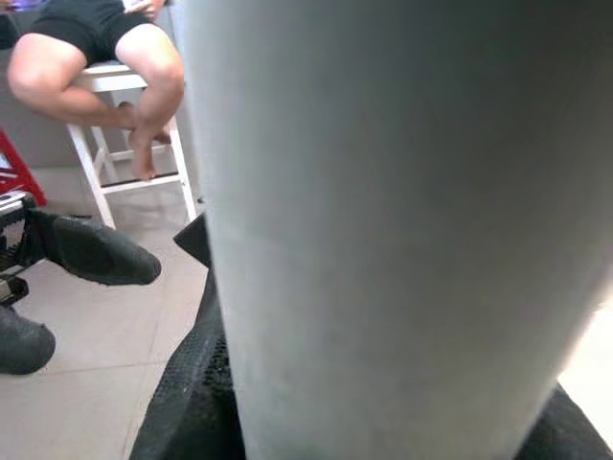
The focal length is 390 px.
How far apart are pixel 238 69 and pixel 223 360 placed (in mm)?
47

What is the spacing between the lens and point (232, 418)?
6.5 centimetres

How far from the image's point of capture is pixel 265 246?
0.05m

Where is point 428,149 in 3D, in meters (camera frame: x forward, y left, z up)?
(0.041, -0.013, 0.008)

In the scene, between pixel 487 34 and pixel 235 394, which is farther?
pixel 235 394

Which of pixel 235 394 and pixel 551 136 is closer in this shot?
pixel 551 136

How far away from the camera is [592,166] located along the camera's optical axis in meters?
0.04

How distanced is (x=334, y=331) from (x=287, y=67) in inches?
1.31

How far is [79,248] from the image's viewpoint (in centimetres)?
19.1

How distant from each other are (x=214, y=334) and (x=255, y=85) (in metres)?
0.04

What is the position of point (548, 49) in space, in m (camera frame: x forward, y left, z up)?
(0.037, -0.023, 0.017)

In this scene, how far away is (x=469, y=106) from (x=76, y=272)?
0.682 ft

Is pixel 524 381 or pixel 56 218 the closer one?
pixel 524 381

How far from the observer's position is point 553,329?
5.4 centimetres

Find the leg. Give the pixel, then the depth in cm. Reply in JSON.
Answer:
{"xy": [382, 210], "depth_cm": 4.4}

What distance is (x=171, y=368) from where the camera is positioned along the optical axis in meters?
0.07

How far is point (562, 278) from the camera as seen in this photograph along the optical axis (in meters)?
0.05

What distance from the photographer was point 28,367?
0.19 metres
